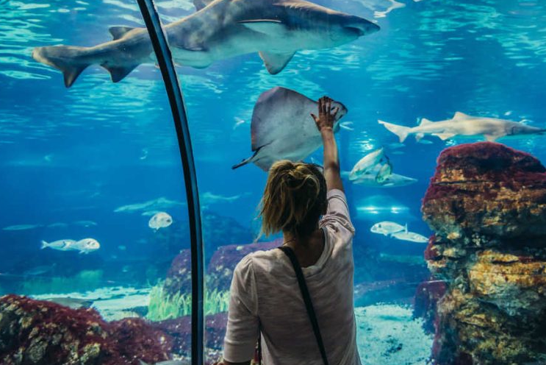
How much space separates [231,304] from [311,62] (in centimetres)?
1419

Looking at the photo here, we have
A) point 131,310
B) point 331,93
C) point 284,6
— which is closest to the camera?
point 284,6

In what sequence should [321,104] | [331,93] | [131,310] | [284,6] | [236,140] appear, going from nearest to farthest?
[321,104]
[284,6]
[131,310]
[331,93]
[236,140]

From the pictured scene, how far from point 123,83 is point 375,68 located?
14075mm

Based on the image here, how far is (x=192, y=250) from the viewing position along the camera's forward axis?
301 cm

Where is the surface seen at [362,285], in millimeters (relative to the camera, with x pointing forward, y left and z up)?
(12179, -3182, -3611)

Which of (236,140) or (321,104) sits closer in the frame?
(321,104)

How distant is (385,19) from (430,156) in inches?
1157

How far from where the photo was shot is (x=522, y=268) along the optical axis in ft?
13.9

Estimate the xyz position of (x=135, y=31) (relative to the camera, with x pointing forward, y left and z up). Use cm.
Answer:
(340, 128, 142)

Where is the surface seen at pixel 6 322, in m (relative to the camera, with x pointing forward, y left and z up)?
(4.37, 3.14, -1.66)

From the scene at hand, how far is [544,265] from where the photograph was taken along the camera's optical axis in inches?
165

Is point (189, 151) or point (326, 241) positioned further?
point (189, 151)

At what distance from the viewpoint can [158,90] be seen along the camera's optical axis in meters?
21.7

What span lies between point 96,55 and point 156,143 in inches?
1669

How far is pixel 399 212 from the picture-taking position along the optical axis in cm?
3376

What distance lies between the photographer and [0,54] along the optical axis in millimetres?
16028

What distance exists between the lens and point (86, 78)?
18.8 meters

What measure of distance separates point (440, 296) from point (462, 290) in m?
0.64

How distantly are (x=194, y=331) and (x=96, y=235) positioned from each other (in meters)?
85.8

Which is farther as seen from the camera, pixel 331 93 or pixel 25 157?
pixel 25 157

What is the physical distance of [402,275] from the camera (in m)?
16.5

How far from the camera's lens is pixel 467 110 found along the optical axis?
22.4 meters
